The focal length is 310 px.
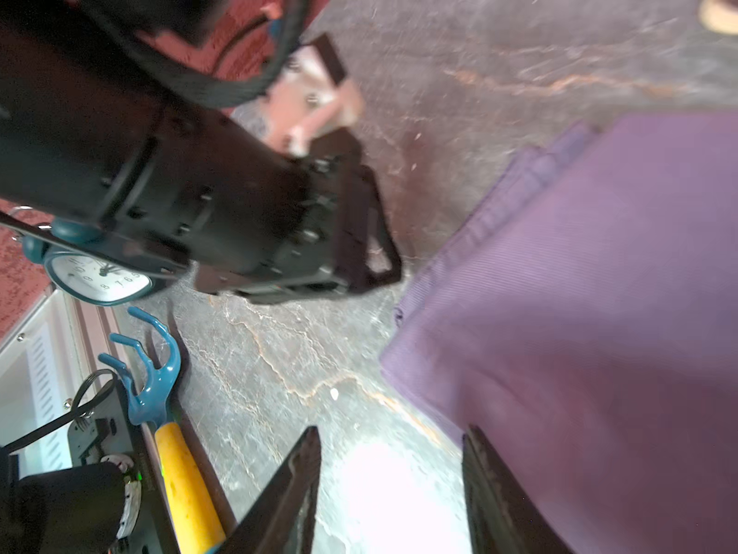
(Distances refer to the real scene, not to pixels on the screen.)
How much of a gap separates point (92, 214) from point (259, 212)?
0.05 metres

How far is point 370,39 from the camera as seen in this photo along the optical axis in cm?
32.8

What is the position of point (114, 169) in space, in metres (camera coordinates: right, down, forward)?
(-0.078, -0.031, 0.100)

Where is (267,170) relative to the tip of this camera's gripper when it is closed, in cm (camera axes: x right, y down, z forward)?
(-4.7, -9.1, 3.9)

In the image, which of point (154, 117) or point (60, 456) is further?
point (60, 456)

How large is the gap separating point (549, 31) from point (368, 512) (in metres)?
0.36

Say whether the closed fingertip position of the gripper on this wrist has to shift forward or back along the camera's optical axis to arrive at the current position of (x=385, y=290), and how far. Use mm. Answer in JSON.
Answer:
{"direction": "forward", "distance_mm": 144}

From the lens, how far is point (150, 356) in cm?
32.2

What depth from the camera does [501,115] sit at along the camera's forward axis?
241 mm

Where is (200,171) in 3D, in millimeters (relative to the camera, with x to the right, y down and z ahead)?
(-60, -36, 114)

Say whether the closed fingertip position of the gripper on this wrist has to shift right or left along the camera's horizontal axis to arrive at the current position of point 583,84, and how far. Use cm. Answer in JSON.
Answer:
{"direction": "right", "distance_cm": 15.6}

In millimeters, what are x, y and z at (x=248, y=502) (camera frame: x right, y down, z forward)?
(-87, 155, 238)

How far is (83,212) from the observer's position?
103 mm

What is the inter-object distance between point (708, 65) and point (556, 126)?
95mm

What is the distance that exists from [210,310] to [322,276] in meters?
0.23

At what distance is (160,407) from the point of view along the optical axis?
288 mm

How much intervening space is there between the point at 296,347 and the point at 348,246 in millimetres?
148

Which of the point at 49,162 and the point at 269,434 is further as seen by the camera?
the point at 269,434

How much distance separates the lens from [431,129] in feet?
0.87

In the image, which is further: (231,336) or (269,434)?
(231,336)

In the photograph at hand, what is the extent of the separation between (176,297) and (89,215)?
254 mm

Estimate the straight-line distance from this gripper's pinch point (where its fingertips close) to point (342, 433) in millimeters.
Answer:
141

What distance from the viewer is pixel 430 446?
0.648 ft

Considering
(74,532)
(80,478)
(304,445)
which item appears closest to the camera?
(304,445)

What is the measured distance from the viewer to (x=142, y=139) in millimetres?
101

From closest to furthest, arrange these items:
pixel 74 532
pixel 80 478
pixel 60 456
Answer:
pixel 74 532 < pixel 80 478 < pixel 60 456

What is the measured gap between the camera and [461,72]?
269mm
